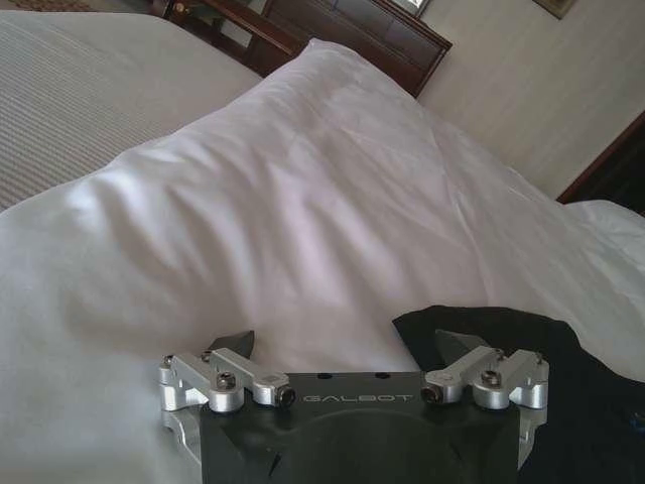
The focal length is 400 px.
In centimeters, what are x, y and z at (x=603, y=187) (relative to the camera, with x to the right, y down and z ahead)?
(223.2, -48.6, 315.3)

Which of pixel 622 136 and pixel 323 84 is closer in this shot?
pixel 323 84

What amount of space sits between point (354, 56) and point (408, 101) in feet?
0.799

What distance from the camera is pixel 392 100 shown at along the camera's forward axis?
3.178 feet

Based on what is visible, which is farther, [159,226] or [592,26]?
[592,26]

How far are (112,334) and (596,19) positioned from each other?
3.629m

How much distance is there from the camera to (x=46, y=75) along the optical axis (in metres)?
0.592

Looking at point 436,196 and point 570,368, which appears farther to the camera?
point 436,196

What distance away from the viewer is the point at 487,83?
9.876ft

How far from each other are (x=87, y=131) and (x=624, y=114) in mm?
3685

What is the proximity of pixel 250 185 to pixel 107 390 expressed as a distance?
0.620 feet

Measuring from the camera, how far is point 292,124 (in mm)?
441

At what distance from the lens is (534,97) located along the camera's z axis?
3.019m

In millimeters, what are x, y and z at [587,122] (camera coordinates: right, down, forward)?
(2038, -972, 3056)

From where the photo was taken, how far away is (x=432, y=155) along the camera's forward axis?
660mm

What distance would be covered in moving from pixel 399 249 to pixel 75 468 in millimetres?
261

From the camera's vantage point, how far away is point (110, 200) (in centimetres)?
21.9

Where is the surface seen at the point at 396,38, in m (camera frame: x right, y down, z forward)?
(0.459, -1.329, 2.512)

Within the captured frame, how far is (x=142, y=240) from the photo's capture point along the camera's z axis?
194mm

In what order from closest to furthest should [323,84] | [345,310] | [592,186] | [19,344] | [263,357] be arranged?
[19,344] < [263,357] < [345,310] < [323,84] < [592,186]

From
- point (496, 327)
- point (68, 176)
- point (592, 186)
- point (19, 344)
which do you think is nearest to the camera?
point (19, 344)

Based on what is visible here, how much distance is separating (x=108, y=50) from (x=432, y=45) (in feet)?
7.375

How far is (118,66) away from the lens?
74.7 cm
